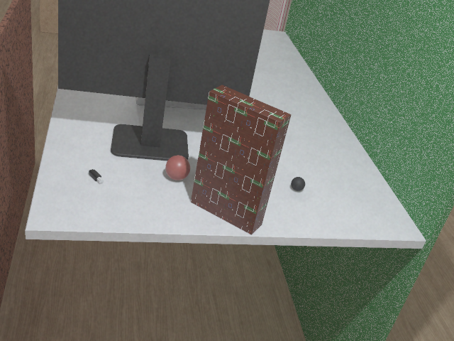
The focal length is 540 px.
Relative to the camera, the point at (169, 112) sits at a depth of 6 ft.
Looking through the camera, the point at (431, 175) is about 5 ft away.
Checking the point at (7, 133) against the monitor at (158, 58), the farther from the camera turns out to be the point at (7, 133).
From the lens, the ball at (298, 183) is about 5 ft away.
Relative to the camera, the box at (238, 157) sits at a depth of 4 ft.
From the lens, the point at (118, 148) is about 5 ft away.
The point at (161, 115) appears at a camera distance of 5 ft.
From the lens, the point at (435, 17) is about 5 ft away.
